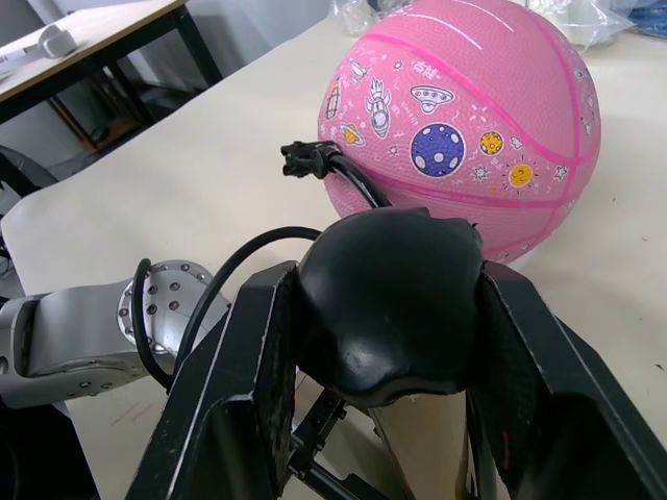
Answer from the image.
What distance separates the spot at pixel column 95, row 310 from the camera? That's 9.1 in.
What is the distance between the camera and the spot at pixel column 23, row 82? Approximately 44.8 in.
Measure the spot at pixel column 95, row 310 to the spot at pixel column 475, row 35, straight line. Straight line: 10.1 in.
Depth of the spot at pixel column 480, row 39 from the viewer? It's roughly 8.2 in from the lens.
How much farther from the camera is the spot at pixel column 192, row 107 than the spot at pixel column 475, row 35? Roughly 20.4 in.
Please determine how far apart the spot at pixel column 192, row 107 and the spot at pixel column 493, row 206 are. It comes to 25.8 in.
Estimate depth: the spot at pixel column 416, row 29. Estimated at 8.6 in.
